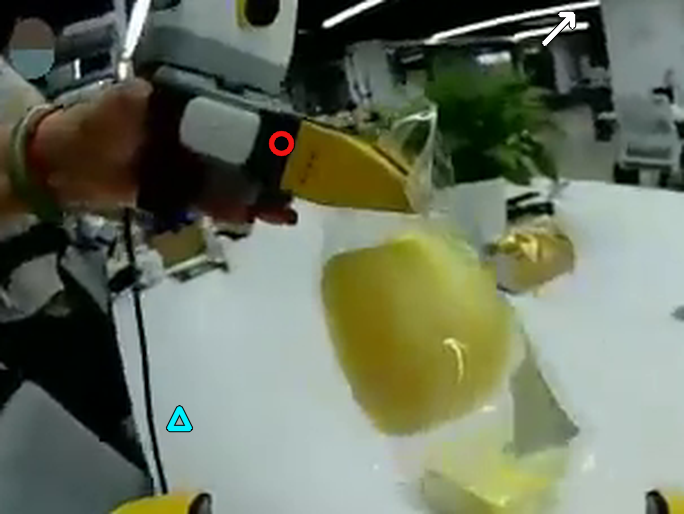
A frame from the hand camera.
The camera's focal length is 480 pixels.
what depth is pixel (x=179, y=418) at 546 mm
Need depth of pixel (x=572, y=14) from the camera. 4508 mm
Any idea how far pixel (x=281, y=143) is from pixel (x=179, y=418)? 481 mm
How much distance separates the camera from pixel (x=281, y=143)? 170 mm
